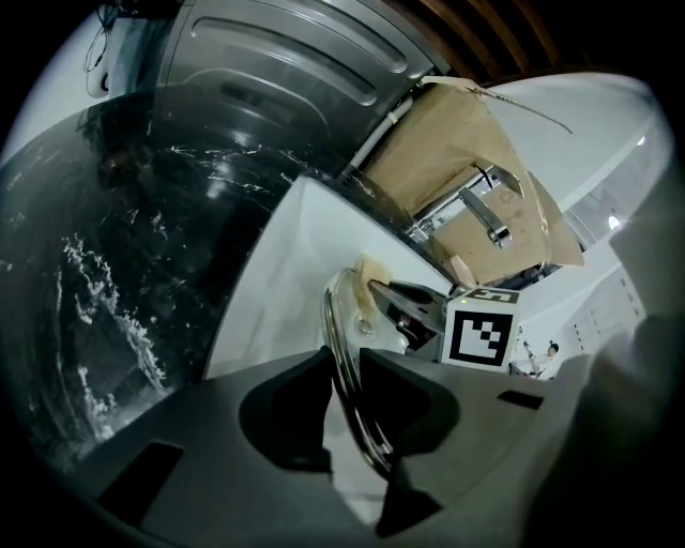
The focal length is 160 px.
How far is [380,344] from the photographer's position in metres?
0.30

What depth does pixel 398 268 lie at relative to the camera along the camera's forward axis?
291 mm

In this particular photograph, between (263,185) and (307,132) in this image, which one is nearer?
(263,185)

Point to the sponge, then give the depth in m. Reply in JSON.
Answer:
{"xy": [369, 276], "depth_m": 0.247}

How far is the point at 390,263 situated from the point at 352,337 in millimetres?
147

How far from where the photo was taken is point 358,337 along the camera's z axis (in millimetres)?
278

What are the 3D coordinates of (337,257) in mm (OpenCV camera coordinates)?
(-11, -24, 264)

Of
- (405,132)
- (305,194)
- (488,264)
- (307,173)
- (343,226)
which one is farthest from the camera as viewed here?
(488,264)

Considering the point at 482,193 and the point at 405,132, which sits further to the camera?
the point at 405,132

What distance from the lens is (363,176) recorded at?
251 mm

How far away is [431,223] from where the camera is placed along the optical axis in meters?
0.26

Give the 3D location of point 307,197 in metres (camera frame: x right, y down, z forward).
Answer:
(-0.047, -0.096, 0.194)

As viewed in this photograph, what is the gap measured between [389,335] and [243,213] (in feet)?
1.10

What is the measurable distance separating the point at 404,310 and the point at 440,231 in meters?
0.27

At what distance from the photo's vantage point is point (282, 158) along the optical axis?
129mm

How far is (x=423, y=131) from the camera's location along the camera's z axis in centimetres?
23.0

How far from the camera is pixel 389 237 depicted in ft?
0.80

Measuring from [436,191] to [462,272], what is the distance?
0.708 ft
